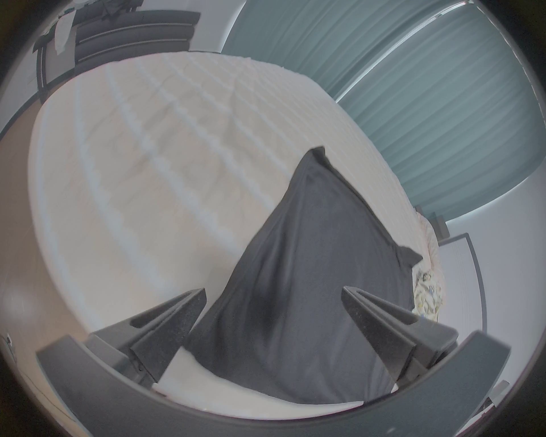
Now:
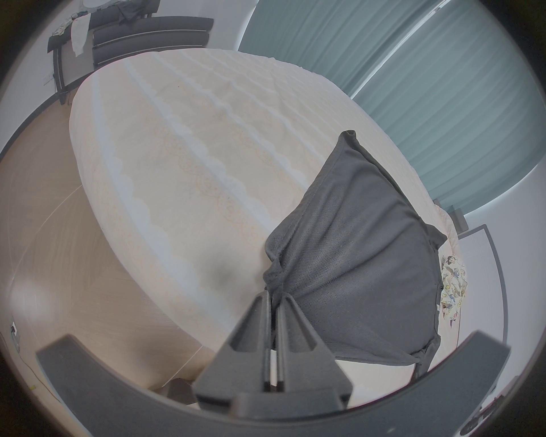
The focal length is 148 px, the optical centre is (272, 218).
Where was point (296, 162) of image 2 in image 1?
[226, 216]
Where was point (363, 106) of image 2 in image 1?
[349, 109]
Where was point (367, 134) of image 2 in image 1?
[344, 146]
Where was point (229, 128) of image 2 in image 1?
[149, 182]
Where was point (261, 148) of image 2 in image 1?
[181, 205]
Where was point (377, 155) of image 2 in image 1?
[352, 172]
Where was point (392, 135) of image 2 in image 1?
[377, 141]
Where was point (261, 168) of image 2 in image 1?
[177, 237]
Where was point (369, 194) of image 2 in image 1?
[324, 238]
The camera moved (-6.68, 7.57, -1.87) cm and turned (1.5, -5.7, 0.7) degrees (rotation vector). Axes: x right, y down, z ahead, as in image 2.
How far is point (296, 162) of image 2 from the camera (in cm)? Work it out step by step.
Same point in image 1: (226, 216)
Lens distortion: small
Corrected for the turn = (226, 216) rotated by (-1.5, 5.7, -0.7) degrees = (242, 220)
Shift in y = 220 - 162 = 58 px
Pixels from centre = 220 - 218 = 2 px
Depth = (focal length * move down - pixels from centre * move ahead) / shift = (148 * 7.57 - 2 * (-1.87)) / 58 = (1120.36 - (-3.74)) / 58 = 1124.1 / 58 = 19.4 cm
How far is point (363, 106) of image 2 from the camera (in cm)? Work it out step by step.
Same point in image 1: (349, 109)
Lens distortion: too large to triangulate
Depth by eye ≈ 105.9 cm
